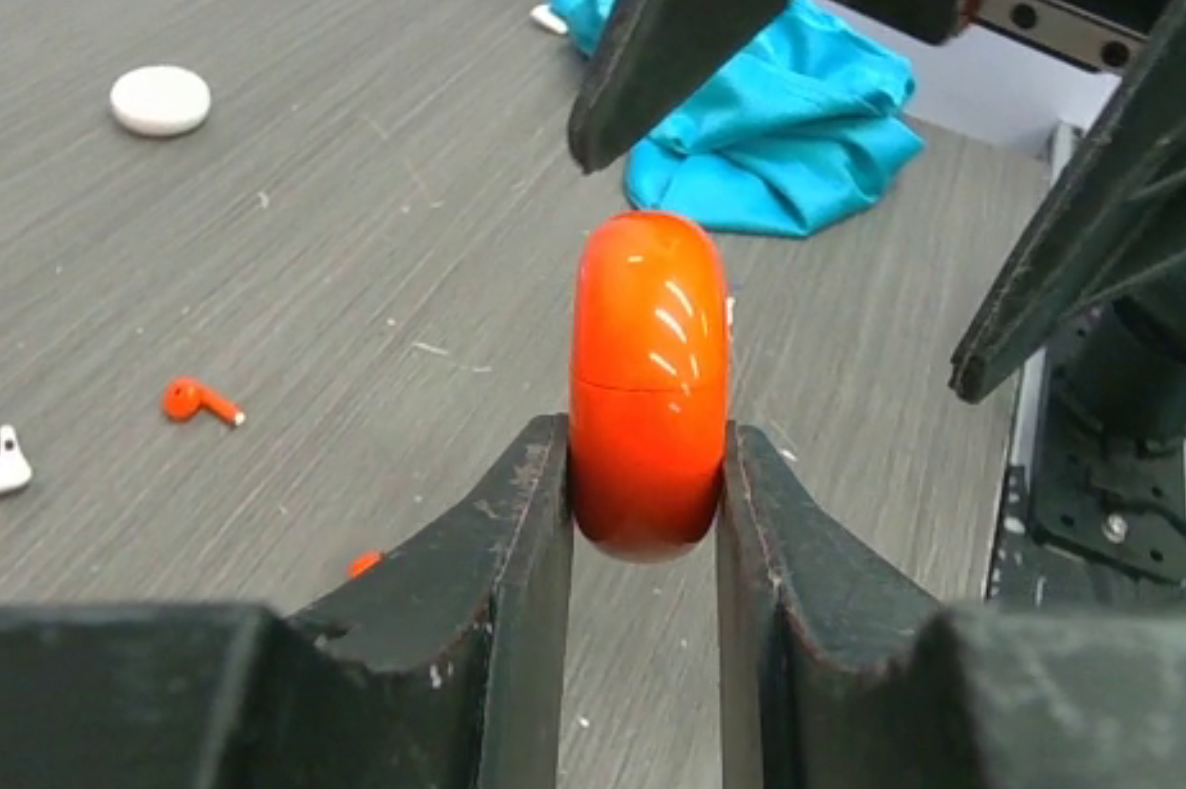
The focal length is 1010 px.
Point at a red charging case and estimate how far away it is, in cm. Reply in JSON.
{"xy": [651, 380], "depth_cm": 12.1}
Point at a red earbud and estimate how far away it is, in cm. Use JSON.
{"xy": [203, 400], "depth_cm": 41.1}
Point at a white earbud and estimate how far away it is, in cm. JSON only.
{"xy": [6, 462], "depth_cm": 36.7}
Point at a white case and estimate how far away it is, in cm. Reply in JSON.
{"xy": [160, 101], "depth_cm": 53.9}
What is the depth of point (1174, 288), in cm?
41.3
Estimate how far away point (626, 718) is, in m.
0.350
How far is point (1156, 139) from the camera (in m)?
0.144
